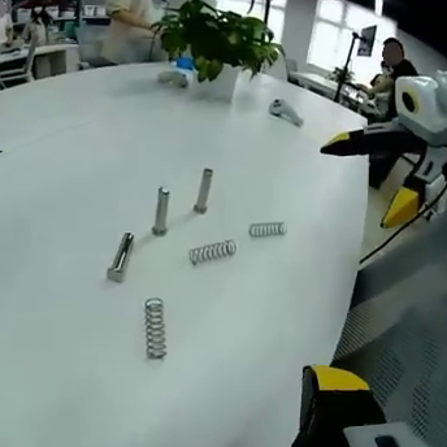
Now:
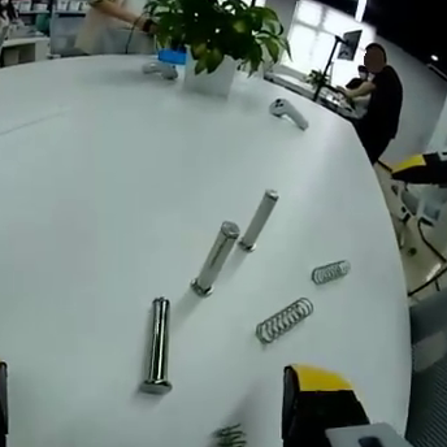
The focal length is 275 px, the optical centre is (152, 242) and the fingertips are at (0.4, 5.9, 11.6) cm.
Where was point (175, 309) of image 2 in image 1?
[137, 241]
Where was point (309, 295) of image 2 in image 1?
[238, 240]
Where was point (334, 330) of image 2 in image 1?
[258, 269]
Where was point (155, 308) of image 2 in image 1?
[124, 238]
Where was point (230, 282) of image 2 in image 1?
[181, 230]
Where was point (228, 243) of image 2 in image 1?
[164, 197]
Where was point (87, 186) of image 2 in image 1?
[101, 175]
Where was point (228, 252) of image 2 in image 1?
[167, 204]
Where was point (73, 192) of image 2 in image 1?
[91, 179]
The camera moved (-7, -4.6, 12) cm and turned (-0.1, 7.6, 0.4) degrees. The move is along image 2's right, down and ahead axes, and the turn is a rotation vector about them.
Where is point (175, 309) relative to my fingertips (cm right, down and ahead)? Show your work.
Match in image 1: (137, 241)
Lens distortion: small
With the camera's turn undone = (137, 241) rotated by (0.1, -7.6, -0.4) degrees = (100, 241)
Parallax in x = 100 - 175 = -75 px
Pixels from centre = 100 - 152 = -52 px
Depth = (focal length * move right - pixels from centre * move ahead) / parallax = (275 * (-7) - (-52) * 12) / (-75) = (-1925 - (-624)) / (-75) = -1301 / (-75) = 17.3 cm
Right of the camera = (x - centre x) * depth / focal length = (175 - 152) * 17.3 / 275 = 1.4 cm
Down from the camera = (y - centre y) * depth / focal length = (309 - 242) * 17.3 / 275 = 4.2 cm
From the fingertips = (right, down, depth) - fingertips = (1.4, 4.2, 17.3) - (0.4, 5.9, 11.6) = (1.0, -1.7, 5.7) cm
Would closing now pinch that exact spot? no
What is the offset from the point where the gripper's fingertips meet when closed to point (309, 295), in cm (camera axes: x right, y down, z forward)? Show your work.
Match in image 1: (238, 240)
Lens distortion: too large to triangulate
Depth: about 20.7 cm
Right of the camera: about 13.6 cm
Down from the camera: about 4.6 cm
From the fingertips = (right, down, depth) - fingertips = (13.6, 4.6, 20.7) - (0.4, 5.9, 11.6) = (13.2, -1.3, 9.1) cm
Would closing now pinch that exact spot? no
